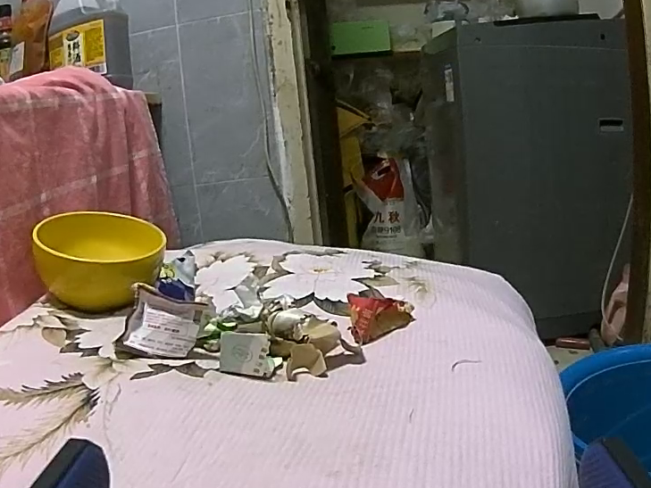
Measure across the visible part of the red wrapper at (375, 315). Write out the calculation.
Physical size ≈ 5.2 cm
Edges: (350, 320), (412, 309)
Apparent size = √((412 − 350)² + (320 − 309)²) = 63 px
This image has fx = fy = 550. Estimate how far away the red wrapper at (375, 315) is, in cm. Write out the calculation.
Depth = focal length × physical size ÷ apparent size = 550 × 5.2 ÷ 63 = 45.4 cm
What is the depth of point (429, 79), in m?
1.538
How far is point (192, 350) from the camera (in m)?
0.435
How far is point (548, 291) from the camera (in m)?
1.374
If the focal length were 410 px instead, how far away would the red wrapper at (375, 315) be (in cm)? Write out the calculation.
Depth = focal length × physical size ÷ apparent size = 410 × 5.2 ÷ 63 = 33.8 cm
